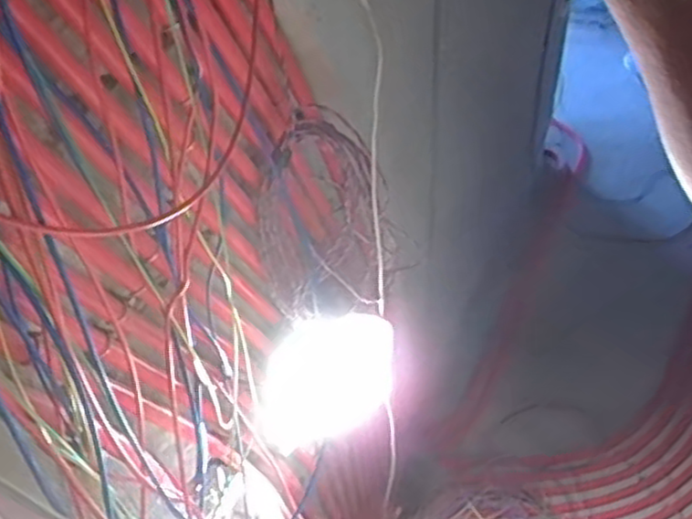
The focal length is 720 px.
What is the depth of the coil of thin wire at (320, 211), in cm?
82.4
